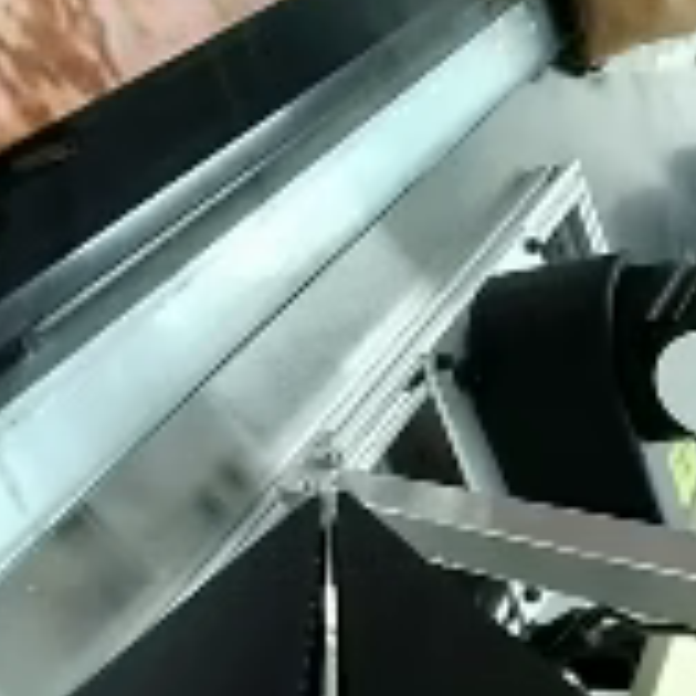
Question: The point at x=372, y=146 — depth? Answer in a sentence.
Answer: Looking through the camera, the point at x=372, y=146 is about 61.8 centimeters away.

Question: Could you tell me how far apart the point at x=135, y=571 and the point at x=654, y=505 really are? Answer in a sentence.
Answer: The actual distance between the point at x=135, y=571 and the point at x=654, y=505 is close to 26.6 centimeters.

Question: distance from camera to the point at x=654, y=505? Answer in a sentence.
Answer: The point at x=654, y=505 lies at roughly 60.9 centimeters from the camera.

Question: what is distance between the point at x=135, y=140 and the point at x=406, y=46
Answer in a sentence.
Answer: The vector from the point at x=135, y=140 to the point at x=406, y=46 has a length of 22.2 centimeters.

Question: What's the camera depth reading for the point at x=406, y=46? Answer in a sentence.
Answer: From the viewpoint of this photo, the point at x=406, y=46 is 68.3 centimeters away.

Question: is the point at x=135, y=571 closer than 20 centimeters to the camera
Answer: No

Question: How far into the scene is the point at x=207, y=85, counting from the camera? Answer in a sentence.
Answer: Looking through the camera, the point at x=207, y=85 is about 54.9 centimeters away.

